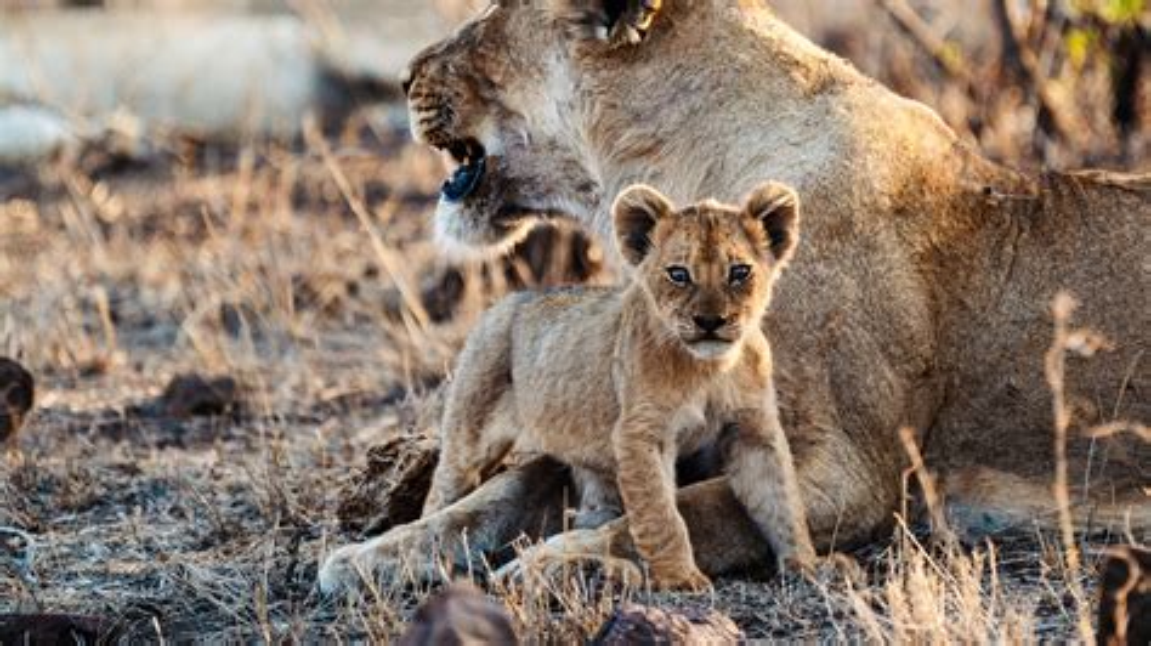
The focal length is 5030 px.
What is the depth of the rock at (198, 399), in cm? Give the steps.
Opposite edges: (154, 404), (242, 404)
Actual size ≈ 29.8 cm
Size in the image = 242 - 154 = 88 px
Distance from the camera = focal length · actual size / size in the image = 5030 · 29.8 / 88 = 1703.3 cm
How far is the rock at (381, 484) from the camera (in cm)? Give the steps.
Opposite edges: (341, 528), (433, 438)
Actual size ≈ 34.5 cm
Size in the image = √((433 - 341)² + (528 - 438)²) = 129 px
Distance from the camera = focal length · actual size / size in the image = 5030 · 34.5 / 129 = 1345.2 cm
